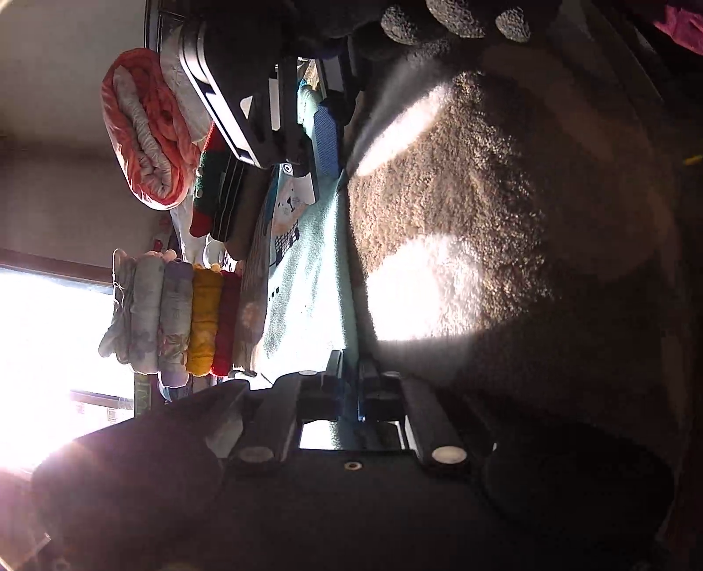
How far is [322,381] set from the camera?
0.105 m

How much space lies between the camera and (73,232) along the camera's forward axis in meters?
1.408

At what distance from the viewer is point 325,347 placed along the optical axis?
16.7 cm

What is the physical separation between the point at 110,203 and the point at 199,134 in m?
1.332

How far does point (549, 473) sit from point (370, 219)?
0.135m

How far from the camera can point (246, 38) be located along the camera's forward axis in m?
0.084

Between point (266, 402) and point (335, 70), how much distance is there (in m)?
0.172

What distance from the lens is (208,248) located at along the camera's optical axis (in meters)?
1.078

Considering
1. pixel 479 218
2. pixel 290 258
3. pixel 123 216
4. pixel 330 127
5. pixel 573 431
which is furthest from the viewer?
pixel 123 216

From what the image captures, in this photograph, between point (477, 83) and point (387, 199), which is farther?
point (387, 199)

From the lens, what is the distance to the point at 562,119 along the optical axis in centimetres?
7.5

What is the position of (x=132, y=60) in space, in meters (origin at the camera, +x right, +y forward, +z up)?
(-0.687, 0.659, 0.691)

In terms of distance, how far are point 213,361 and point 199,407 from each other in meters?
0.506

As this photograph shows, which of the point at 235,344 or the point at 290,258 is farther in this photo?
the point at 235,344

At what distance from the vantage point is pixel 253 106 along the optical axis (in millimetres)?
114

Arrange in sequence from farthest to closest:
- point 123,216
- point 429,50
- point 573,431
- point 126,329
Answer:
point 123,216 → point 126,329 → point 429,50 → point 573,431

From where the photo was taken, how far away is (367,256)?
158 millimetres

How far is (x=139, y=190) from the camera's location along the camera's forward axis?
82.5 centimetres

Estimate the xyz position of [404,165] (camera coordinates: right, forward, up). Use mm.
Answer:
(23, 140, 53)

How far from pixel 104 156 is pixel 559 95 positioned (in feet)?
7.535

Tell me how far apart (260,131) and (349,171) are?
73mm

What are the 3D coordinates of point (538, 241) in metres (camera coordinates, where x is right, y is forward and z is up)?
(0.052, 0.081, 0.012)

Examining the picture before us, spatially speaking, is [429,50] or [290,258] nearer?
[429,50]
